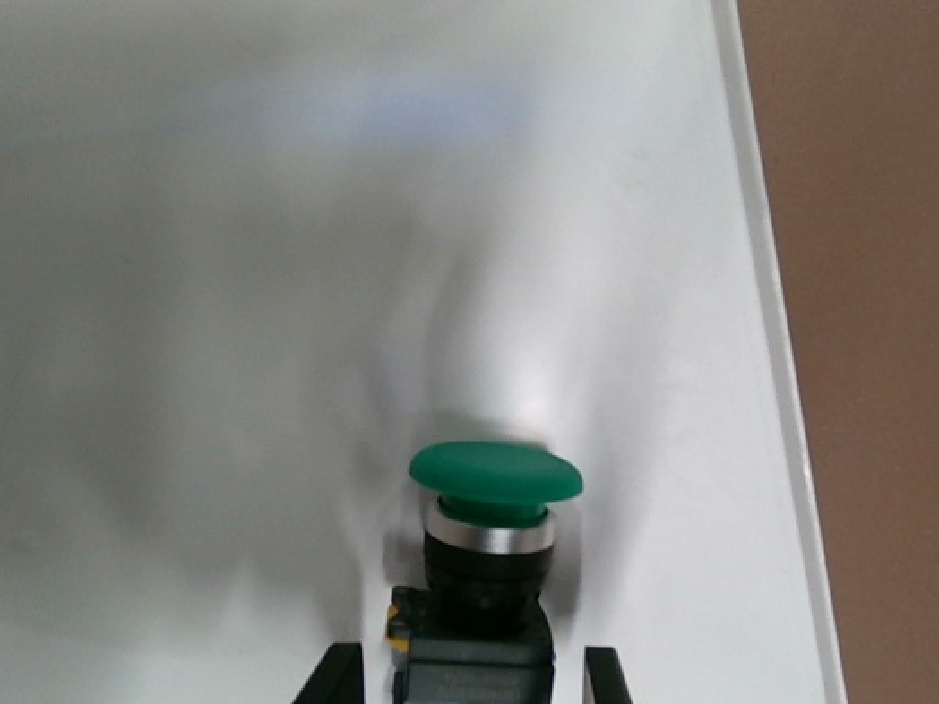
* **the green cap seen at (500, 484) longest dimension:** 4 cm
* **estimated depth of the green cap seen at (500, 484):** 16 cm
